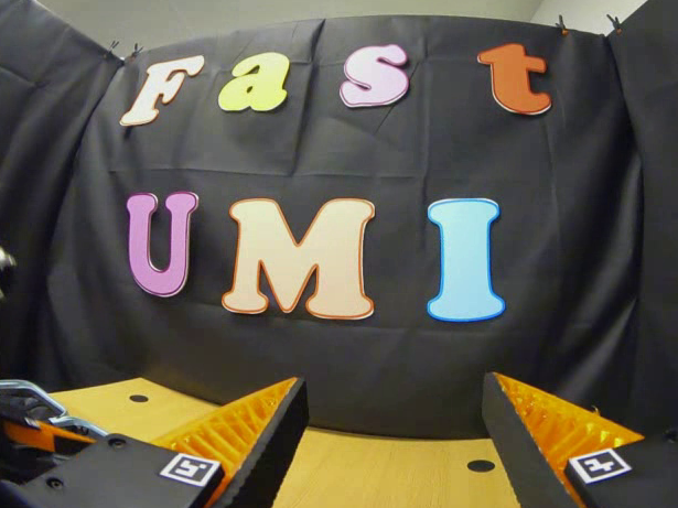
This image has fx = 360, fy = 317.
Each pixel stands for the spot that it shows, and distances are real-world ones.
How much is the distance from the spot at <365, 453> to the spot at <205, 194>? 804 millimetres
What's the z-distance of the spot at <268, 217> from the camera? 828 millimetres
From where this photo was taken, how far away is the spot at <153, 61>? 1065 millimetres
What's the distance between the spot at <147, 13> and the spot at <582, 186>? 3350 millimetres
